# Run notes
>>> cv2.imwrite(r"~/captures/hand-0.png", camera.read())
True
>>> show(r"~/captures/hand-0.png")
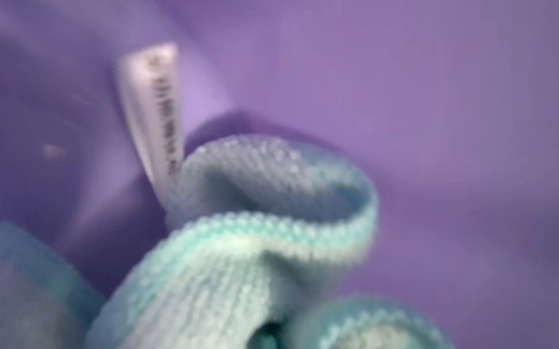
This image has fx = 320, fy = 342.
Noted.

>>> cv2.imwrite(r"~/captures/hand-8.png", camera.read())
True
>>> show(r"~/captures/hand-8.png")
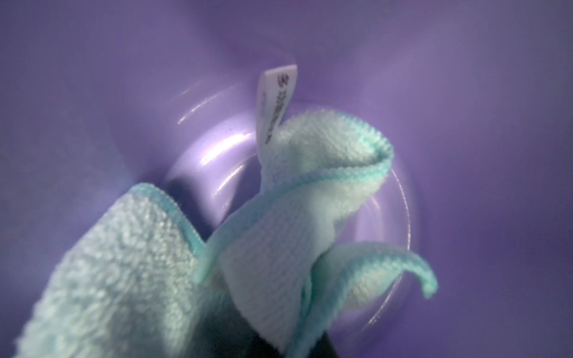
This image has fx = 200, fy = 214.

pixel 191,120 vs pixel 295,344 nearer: Pixel 295,344.
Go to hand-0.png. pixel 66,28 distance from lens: 6.9cm.
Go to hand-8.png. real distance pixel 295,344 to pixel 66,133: 9.1cm.
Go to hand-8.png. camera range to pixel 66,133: 6.0cm.
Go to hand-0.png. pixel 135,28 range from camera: 7.2cm.
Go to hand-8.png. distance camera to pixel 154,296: 7.4cm.
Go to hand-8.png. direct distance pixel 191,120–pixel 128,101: 2.6cm.
